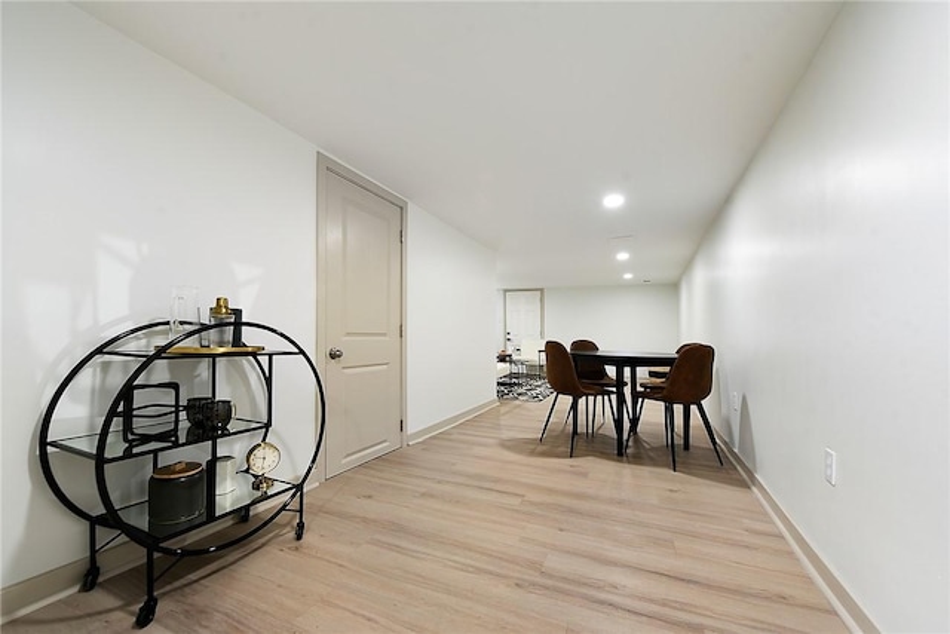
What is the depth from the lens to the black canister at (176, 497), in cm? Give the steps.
Edge pixels: (176, 461), (176, 524)
Physical size parallel to the image plane ≈ 24.0 cm
Size in the image = 524 − 461 = 63 px
Focal length ≈ 410 px
Distance = focal length × physical size ÷ size in the image = 410 × 24.0 ÷ 63 = 156.2 cm
